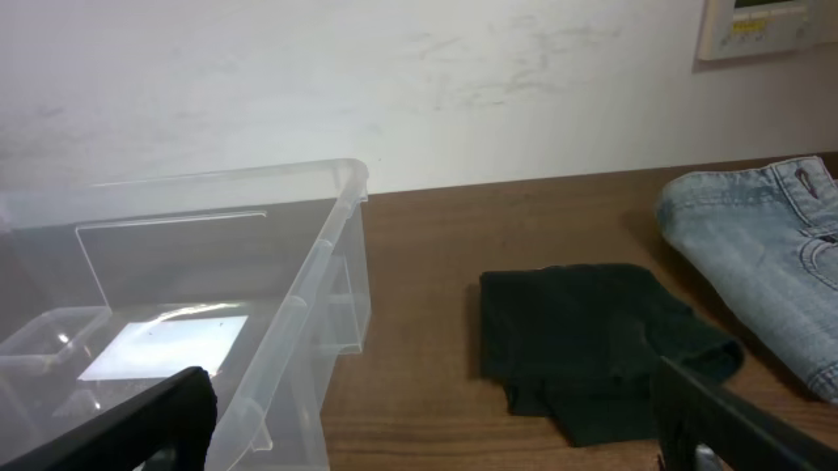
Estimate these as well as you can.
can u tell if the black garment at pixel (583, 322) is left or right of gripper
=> Right, judging by the image.
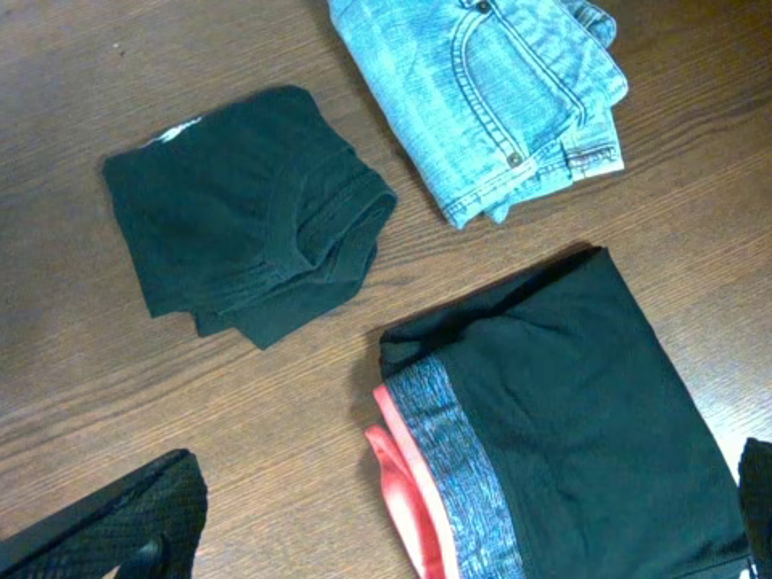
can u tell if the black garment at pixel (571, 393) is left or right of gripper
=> Right, judging by the image.
